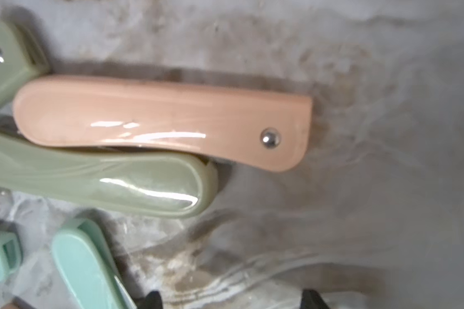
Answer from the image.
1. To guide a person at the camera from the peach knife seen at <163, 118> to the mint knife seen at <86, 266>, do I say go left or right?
Left.
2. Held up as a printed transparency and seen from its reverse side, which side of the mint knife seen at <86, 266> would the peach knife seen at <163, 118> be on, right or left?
Left.
